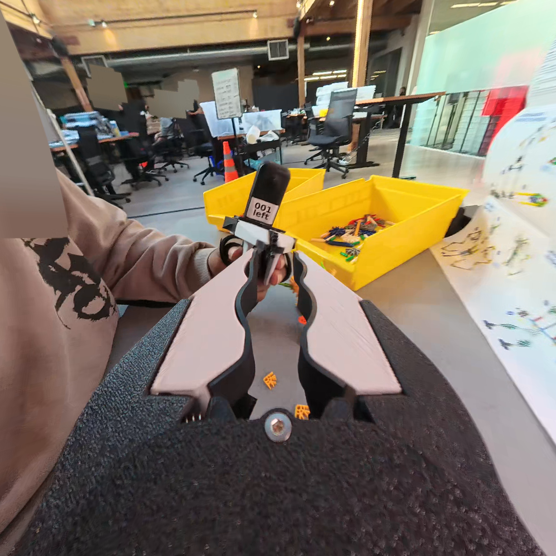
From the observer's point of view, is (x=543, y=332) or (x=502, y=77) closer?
(x=543, y=332)

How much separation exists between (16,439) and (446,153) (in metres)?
5.83

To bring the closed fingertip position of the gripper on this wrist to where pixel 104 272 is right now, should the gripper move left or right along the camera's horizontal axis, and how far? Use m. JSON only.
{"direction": "left", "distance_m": 0.277}

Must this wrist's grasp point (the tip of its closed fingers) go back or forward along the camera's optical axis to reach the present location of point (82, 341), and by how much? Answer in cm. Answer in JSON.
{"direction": "forward", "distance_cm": 12.6}

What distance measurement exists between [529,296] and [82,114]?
493.0 centimetres

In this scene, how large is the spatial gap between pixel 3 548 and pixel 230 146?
10.017ft

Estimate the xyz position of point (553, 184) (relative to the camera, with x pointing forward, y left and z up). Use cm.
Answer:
(27.8, -32.8, 11.2)

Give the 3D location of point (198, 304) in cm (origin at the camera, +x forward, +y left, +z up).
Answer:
(9.3, 3.2, -1.1)

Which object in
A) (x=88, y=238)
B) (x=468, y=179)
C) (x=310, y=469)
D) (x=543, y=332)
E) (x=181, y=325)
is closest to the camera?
(x=310, y=469)

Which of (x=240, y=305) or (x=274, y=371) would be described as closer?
(x=240, y=305)

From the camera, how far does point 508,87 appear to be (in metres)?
3.42

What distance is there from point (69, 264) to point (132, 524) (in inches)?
14.17

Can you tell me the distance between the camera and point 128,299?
0.39m

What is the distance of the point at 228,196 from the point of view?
0.65 metres

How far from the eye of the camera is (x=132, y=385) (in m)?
0.06

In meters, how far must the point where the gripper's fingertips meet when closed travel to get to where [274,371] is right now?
0.18

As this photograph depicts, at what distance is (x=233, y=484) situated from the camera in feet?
0.14

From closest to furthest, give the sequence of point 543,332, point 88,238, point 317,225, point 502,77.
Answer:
point 543,332 < point 88,238 < point 317,225 < point 502,77

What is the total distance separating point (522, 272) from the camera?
1.044ft

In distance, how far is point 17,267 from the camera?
23.4 cm

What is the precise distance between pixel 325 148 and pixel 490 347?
3778mm

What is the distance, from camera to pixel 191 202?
325.8cm

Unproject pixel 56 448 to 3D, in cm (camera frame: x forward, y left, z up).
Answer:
(21.7, 20.6, -15.8)

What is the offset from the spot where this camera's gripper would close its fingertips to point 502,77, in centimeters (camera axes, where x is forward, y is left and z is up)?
(331.3, -333.2, 296.9)

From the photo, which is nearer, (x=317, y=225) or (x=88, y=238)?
(x=88, y=238)

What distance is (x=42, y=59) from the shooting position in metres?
4.93

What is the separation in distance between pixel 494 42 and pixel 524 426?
5719 millimetres
